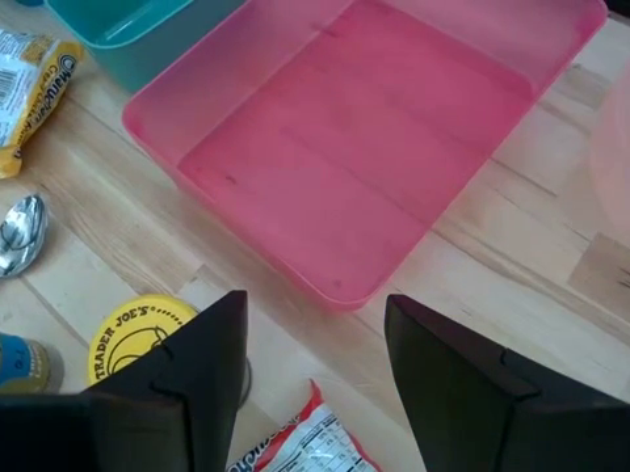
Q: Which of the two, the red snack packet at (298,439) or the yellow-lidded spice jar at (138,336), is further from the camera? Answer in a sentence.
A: When the red snack packet at (298,439) and the yellow-lidded spice jar at (138,336) are compared by camera distance, the farther is the red snack packet.
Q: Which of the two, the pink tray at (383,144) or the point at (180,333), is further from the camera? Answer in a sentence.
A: When the pink tray at (383,144) and the point at (180,333) are compared by camera distance, the farther is the pink tray at (383,144).
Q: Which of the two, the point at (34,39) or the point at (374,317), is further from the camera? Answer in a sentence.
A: When the point at (34,39) and the point at (374,317) are compared by camera distance, the farther is the point at (34,39).
